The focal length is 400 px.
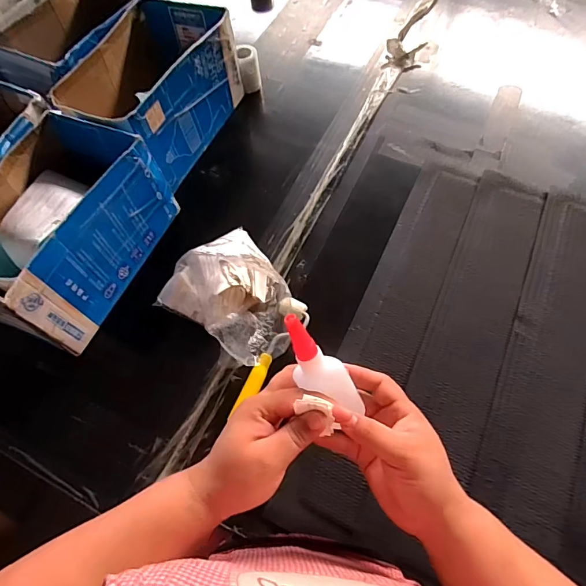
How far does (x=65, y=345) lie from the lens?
52.8 centimetres

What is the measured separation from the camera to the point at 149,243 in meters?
0.614

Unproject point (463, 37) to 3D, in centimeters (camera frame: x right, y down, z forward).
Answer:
(33.8, -50.8, 80.3)

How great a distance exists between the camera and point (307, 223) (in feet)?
2.057

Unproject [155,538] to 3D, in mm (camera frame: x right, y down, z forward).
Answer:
(-100, 178, 294)

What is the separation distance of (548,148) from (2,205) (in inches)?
32.82

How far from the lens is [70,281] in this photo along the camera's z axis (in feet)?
1.651

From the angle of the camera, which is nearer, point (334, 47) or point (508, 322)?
point (508, 322)

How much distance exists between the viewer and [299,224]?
62.7cm

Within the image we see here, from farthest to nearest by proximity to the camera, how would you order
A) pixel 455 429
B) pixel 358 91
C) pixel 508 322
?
pixel 358 91, pixel 508 322, pixel 455 429

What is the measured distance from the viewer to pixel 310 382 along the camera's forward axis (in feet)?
1.100

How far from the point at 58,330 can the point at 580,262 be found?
0.690 m

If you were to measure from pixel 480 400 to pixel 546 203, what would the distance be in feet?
1.061

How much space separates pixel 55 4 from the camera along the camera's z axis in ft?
2.343

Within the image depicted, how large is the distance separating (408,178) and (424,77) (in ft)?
0.848

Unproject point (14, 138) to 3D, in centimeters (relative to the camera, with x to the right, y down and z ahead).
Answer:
(-38.0, -21.1, 55.3)

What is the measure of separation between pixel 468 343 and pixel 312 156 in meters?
0.395

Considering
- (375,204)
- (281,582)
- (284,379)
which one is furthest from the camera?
(375,204)

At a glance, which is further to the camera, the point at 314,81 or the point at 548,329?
the point at 314,81

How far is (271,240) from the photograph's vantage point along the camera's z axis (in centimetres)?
61.8

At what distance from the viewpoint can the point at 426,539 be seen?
1.073 ft

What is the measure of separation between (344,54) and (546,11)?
42.2cm

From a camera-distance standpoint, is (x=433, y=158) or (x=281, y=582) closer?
(x=281, y=582)
